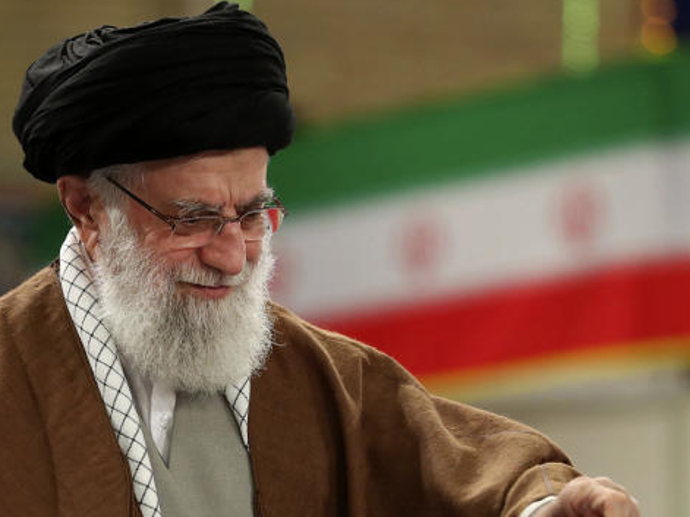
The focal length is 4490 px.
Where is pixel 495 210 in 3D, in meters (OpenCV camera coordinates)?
(0.43, -0.14, 12.90)

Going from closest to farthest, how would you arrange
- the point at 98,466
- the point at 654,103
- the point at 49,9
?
the point at 98,466 < the point at 654,103 < the point at 49,9

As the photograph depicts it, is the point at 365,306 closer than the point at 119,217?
No

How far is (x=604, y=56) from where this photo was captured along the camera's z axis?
17658mm

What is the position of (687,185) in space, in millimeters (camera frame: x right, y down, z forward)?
(911, -195, 11964)

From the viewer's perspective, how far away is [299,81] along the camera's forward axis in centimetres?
1739

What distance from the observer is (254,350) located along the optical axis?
5240 mm

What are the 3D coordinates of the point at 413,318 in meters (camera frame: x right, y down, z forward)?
(0.21, 0.18, 13.51)

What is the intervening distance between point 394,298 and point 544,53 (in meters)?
4.46

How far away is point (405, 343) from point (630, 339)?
159cm

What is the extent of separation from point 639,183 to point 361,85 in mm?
5499

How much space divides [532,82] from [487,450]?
754cm

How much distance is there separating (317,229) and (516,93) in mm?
1530

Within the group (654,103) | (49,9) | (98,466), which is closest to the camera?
(98,466)

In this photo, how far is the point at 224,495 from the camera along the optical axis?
518 centimetres

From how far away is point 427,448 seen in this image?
5.23m

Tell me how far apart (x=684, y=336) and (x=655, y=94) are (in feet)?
2.22

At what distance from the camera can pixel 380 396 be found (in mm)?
5421

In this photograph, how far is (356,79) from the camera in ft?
57.6

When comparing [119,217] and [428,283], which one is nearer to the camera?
[119,217]

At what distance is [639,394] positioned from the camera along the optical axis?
12969 millimetres

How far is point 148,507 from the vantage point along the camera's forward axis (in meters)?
4.99

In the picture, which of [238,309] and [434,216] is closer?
[238,309]
